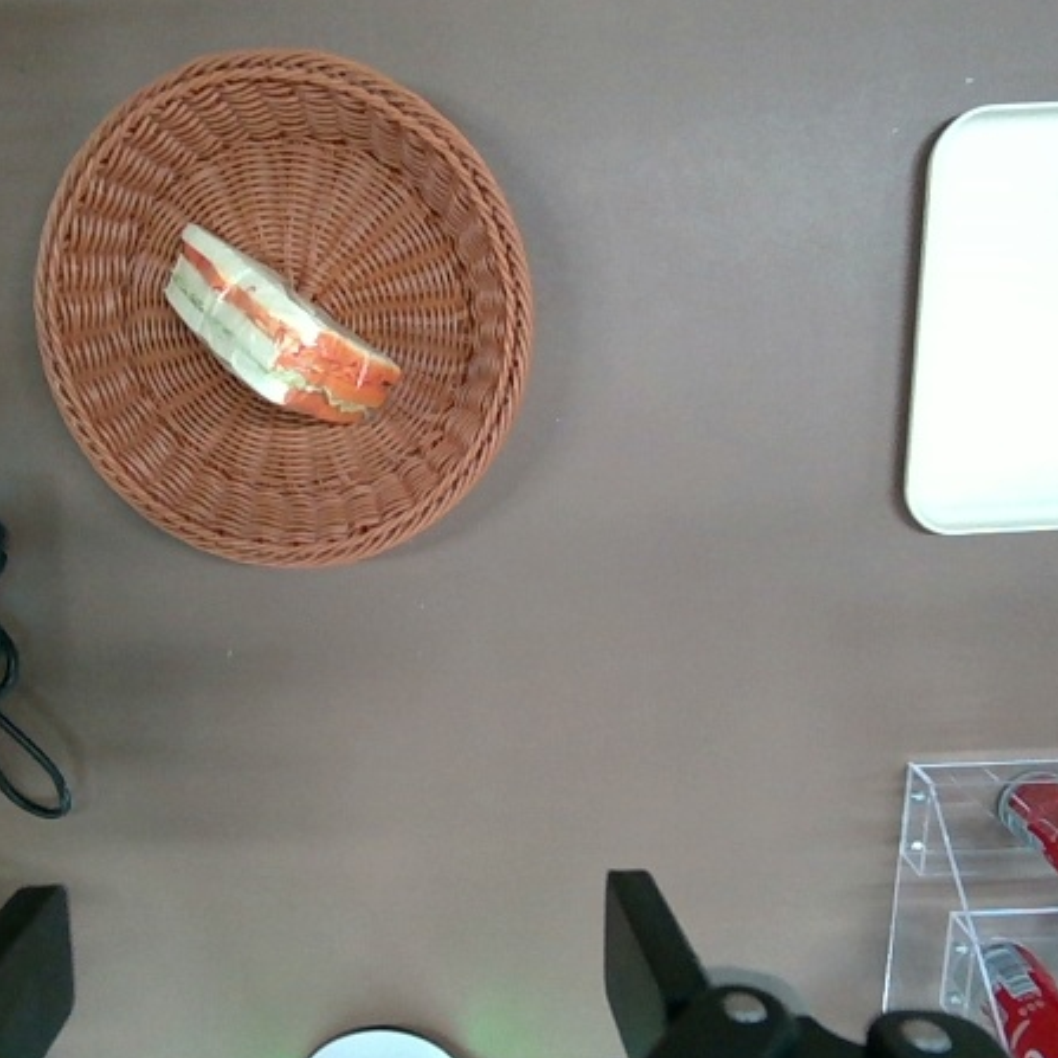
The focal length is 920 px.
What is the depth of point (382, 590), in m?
0.637
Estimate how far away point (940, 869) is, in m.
0.691
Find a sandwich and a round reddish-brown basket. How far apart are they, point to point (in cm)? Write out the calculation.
Sandwich: at (280, 323), depth ≈ 47.7 cm
Round reddish-brown basket: at (185, 450), depth ≈ 59.0 cm
Gap in the image plane ≈ 10.0 cm
Depth gap = 59.0 - 47.7 = 11.3 cm
Distance = √(gap in the image plane² + depth gap²) = √(10.0² + 11.3²) = 15.1 cm
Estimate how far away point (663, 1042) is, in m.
0.101
